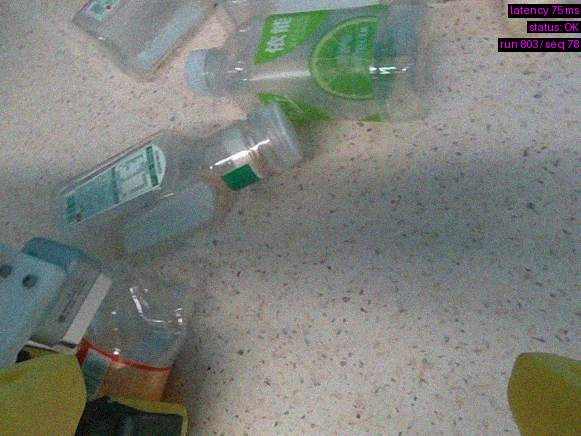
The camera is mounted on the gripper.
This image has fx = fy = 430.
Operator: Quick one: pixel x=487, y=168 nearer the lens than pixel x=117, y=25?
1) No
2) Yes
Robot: 2) Yes
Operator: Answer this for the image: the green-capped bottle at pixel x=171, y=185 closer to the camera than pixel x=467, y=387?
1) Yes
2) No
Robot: 2) No
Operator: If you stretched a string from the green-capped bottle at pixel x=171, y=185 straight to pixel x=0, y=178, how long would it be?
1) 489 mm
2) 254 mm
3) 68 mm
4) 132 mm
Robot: 2) 254 mm
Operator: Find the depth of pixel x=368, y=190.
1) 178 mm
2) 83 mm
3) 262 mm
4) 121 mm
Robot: 3) 262 mm
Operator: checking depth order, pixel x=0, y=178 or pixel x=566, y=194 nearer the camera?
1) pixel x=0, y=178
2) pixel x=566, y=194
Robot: 2) pixel x=566, y=194
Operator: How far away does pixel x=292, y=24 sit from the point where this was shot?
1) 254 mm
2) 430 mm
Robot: 1) 254 mm
